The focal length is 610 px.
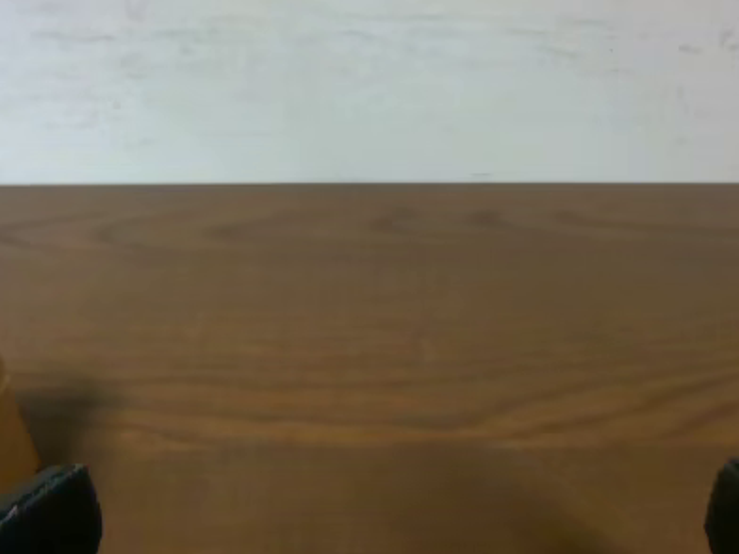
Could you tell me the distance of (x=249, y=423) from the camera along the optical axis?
0.332 metres

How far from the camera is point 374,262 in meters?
0.480

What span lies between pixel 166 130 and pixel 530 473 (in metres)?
0.439

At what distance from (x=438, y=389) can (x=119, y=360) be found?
0.196 meters

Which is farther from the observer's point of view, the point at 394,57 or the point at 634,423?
the point at 394,57

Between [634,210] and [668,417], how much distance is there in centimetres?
27.9

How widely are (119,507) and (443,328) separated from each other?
21.7 centimetres

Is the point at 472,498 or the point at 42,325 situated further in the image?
the point at 42,325

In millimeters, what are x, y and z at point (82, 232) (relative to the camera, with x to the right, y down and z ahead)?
(-243, -38, 525)

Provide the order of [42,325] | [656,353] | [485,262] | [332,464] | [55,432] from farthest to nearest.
[485,262], [42,325], [656,353], [55,432], [332,464]

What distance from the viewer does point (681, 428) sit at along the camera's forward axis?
0.323m

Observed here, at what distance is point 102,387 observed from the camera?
0.359 meters

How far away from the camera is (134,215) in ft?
1.804

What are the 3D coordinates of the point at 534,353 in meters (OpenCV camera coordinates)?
(0.104, 0.048, 0.380)

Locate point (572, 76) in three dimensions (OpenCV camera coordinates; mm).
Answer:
(185, -183, 553)

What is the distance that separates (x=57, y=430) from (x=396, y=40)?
0.397 metres

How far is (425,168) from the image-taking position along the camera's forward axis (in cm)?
59.2

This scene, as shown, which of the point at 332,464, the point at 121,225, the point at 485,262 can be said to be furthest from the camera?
the point at 121,225

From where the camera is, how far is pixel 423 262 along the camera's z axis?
18.87 inches

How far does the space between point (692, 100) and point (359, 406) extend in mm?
452

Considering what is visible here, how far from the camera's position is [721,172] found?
0.605 meters

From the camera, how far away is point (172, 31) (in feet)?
1.696
